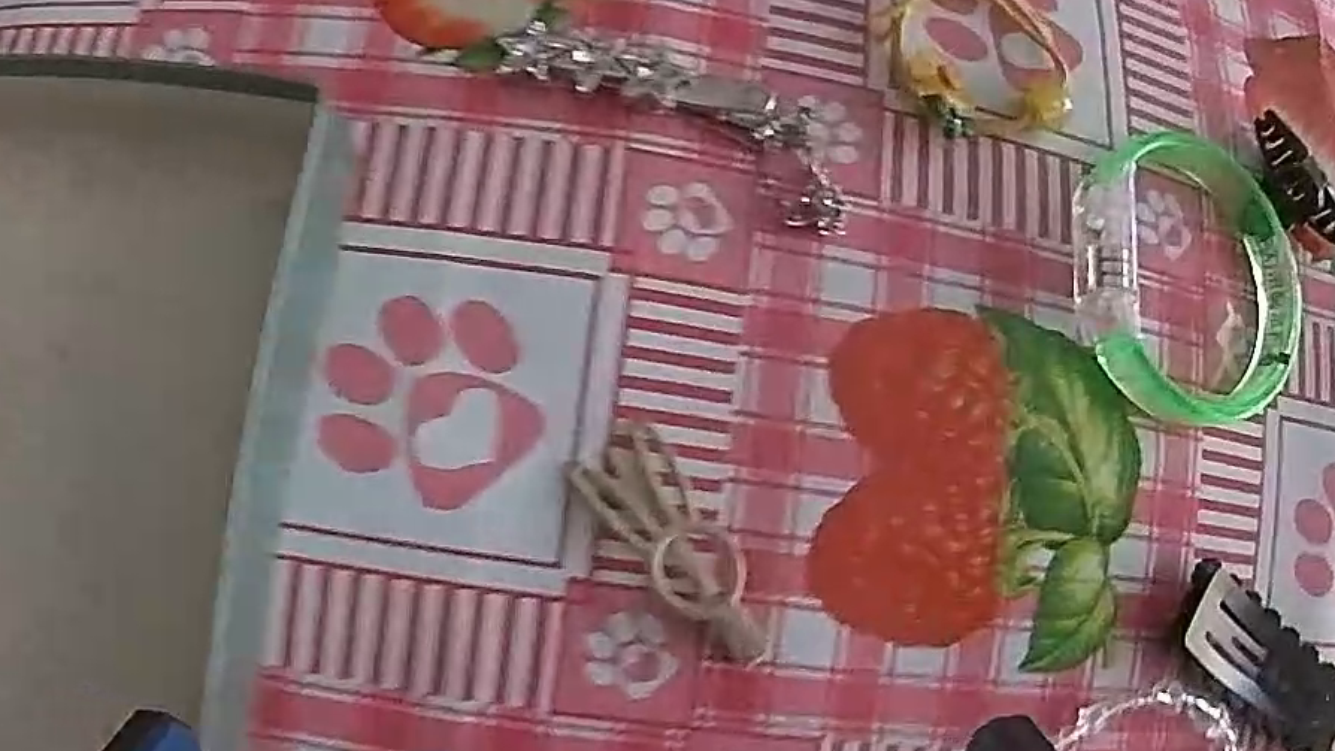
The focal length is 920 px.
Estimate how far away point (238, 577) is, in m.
0.161
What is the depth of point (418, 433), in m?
0.193
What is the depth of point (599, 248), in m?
0.198
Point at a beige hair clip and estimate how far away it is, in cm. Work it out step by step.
Position in the image: (669, 539)
Edges: (602, 447), (747, 660)
Apparent size = sqrt((747 - 602)^2 + (660 - 447)^2) = 258 px
True size: about 5.6 cm
Distance = focal length * true size / apparent size = 920 * 5.6 / 258 = 20.0 cm
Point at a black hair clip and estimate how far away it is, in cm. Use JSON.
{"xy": [1259, 662], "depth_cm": 19.0}
